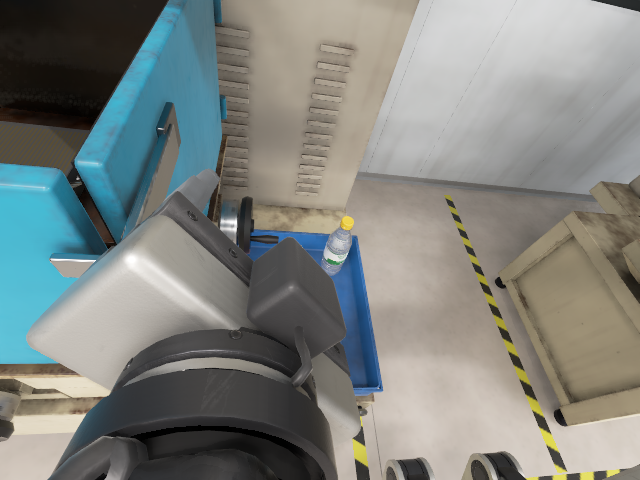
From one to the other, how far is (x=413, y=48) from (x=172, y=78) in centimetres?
149.9

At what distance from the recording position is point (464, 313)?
5.360ft

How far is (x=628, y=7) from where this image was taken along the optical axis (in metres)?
1.416

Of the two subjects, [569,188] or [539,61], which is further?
[569,188]

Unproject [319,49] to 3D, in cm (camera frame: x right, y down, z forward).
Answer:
(-0.1, -40.6, 68.5)

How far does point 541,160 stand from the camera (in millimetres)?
2119

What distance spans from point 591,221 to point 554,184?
116.4 cm

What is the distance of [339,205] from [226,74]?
1.722ft

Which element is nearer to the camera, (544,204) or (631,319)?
(631,319)

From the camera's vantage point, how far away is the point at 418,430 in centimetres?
126.7

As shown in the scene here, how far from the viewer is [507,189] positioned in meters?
2.312

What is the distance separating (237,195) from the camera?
1.015 metres

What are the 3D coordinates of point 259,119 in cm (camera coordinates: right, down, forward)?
(-15.2, -30.3, 80.8)

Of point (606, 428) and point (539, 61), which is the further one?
point (539, 61)

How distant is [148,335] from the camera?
9.2 cm

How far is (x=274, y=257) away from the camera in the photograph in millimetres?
122

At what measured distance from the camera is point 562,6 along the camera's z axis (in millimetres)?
1403

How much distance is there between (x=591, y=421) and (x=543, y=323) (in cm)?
40.8

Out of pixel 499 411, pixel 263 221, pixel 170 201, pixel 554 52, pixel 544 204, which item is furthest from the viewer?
pixel 544 204

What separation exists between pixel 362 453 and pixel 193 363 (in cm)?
135.0

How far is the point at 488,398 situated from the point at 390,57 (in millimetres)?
1413

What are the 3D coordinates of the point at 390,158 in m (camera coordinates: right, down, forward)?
(0.444, -0.513, 2.022)

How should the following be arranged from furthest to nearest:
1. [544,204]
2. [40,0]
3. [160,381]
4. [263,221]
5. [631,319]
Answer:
[544,204]
[631,319]
[263,221]
[40,0]
[160,381]
